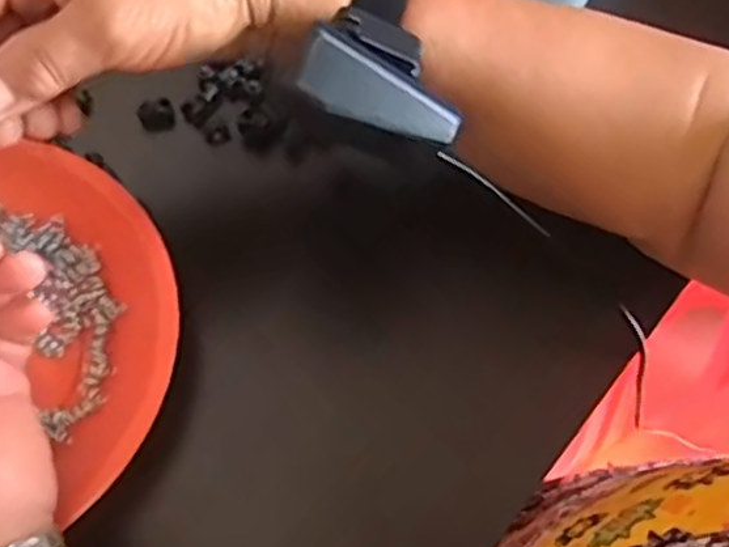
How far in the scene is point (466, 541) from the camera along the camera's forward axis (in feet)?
1.677

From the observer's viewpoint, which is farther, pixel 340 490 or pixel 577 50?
pixel 340 490

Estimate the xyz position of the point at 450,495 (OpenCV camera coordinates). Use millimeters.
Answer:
(53, 136, 515)

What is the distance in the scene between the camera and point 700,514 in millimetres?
249

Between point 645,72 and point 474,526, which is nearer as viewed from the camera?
point 645,72

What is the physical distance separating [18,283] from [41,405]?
0.075 meters

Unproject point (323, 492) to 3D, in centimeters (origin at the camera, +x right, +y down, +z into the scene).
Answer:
(-2.5, 13.5, 51.8)

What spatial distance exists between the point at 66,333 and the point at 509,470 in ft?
0.901

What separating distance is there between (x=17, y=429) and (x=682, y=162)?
26.9cm

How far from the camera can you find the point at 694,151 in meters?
0.327

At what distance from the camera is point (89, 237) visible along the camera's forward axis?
1.254 feet

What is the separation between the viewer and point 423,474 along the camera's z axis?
1.701 feet

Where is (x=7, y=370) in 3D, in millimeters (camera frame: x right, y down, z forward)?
(-135, 37, 320)

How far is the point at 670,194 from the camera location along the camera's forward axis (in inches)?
13.21

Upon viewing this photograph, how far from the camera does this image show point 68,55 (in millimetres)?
286

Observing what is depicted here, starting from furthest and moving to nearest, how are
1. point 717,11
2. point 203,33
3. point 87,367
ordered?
1. point 717,11
2. point 87,367
3. point 203,33

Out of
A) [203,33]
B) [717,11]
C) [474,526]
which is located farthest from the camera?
[717,11]

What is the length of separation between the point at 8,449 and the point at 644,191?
0.256 m

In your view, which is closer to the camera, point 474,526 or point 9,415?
point 9,415

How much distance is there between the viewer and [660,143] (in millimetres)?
325

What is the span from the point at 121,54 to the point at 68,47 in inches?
0.67

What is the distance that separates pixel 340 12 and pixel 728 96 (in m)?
0.157

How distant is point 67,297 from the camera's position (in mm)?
377
